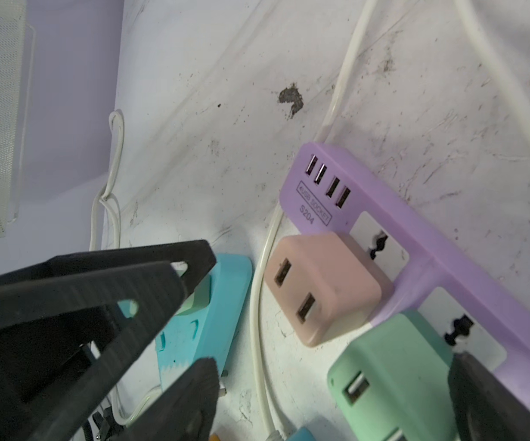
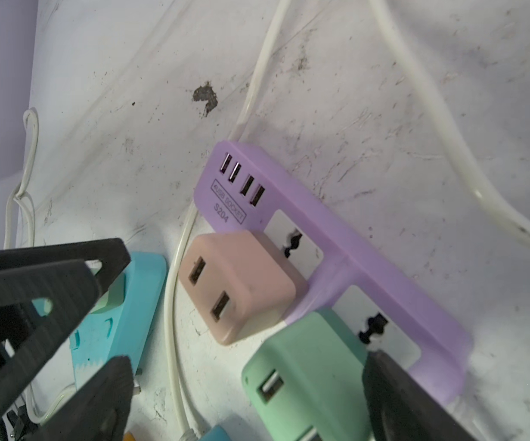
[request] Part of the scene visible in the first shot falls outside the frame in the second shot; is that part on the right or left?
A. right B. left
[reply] B
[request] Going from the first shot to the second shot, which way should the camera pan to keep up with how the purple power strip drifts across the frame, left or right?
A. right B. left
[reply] B
